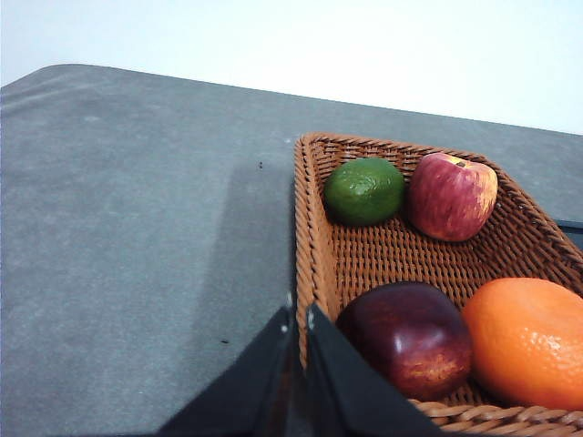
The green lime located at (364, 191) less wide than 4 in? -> yep
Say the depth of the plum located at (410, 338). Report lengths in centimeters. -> Roughly 19.3 cm from the viewpoint.
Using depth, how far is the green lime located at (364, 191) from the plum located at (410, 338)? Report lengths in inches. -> Best guess: 6.4 in.
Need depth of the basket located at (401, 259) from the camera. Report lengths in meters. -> The depth is 0.338 m.
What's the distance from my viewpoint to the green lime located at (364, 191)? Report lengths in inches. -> Looks like 13.2 in.
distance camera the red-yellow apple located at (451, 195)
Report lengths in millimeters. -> Its depth is about 330 mm.
